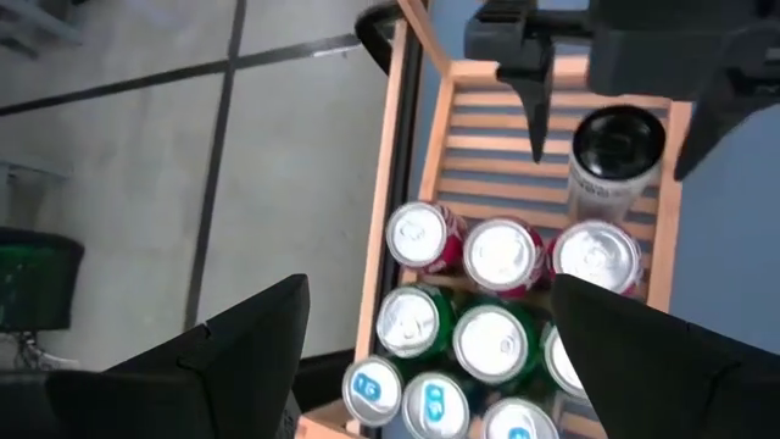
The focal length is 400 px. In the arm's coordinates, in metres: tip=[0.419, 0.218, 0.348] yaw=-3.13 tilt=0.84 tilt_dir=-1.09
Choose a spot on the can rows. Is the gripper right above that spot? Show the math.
Can rows: pixel (489, 304)
Going straight down, the gripper lands at: (541, 346)
Gap right in the picture ≈ -0.033 m
Gap up in the picture ≈ 0.032 m
Picture right, in the arm's axes = (cos(yaw), sin(yaw)) = (cos(-3.13), sin(-3.13)) = (-1.000, -0.012)
Picture up, in the arm's axes = (-sin(yaw), cos(yaw)) = (0.012, -1.000)
Move = gap right * picture right + gap up * picture up = -0.033 * (-1.000, -0.012) + 0.032 * (0.012, -1.000) = (0.033, -0.032) m
New position = tip + move = (0.419, 0.218) + (0.033, -0.032) = (0.452, 0.186) m
Length of the move = sqrt(0.033^2 + (-0.032)^2) = 0.046 m
Lined up (within 0.02 m)? 0.046 >= 0.02, so no
